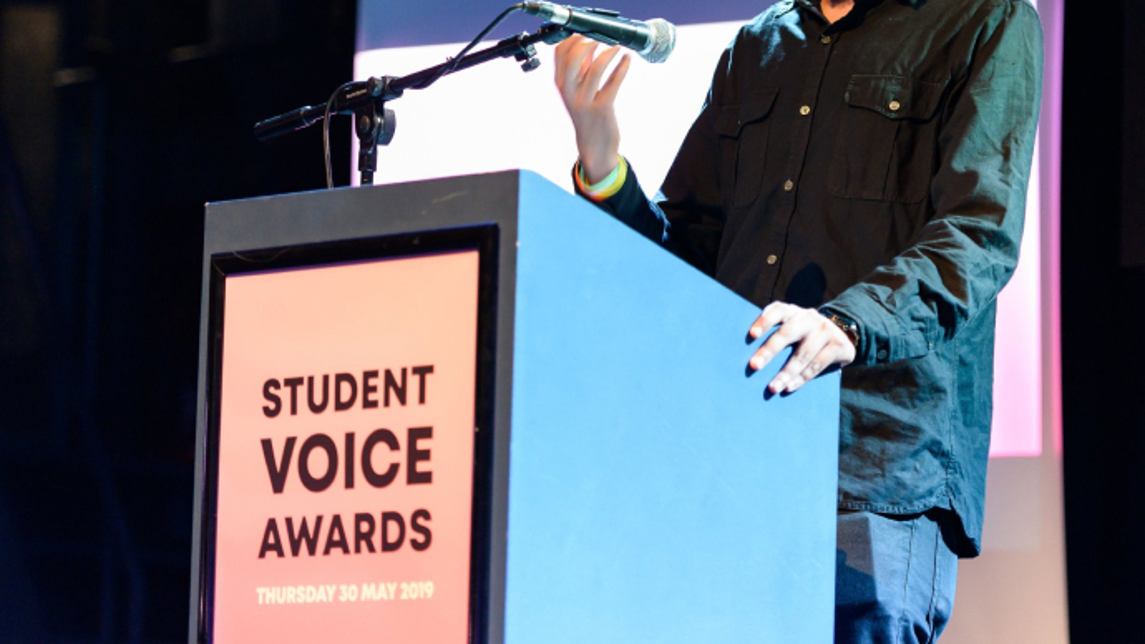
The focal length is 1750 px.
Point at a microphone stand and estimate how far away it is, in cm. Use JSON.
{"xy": [394, 88], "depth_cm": 219.9}
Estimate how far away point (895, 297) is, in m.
1.921
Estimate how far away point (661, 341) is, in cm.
164.1
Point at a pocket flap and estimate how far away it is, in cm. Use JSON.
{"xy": [896, 95], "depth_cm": 229.4}
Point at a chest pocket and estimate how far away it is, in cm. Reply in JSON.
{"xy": [886, 140], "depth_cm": 228.3}
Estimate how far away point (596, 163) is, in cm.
217.7
